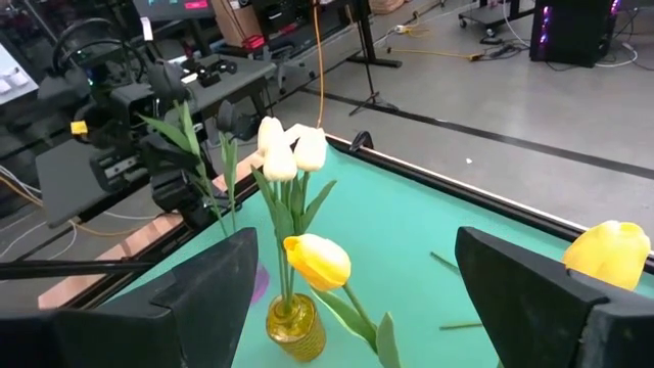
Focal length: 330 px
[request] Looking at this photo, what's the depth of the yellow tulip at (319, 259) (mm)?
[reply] 210 millimetres
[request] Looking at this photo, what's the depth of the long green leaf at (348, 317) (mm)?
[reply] 250 millimetres
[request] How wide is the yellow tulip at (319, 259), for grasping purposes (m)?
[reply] 0.029 metres
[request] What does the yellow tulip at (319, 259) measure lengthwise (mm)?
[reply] 44 millimetres
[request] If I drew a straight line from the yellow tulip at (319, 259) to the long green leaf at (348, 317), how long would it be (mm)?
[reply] 70 millimetres
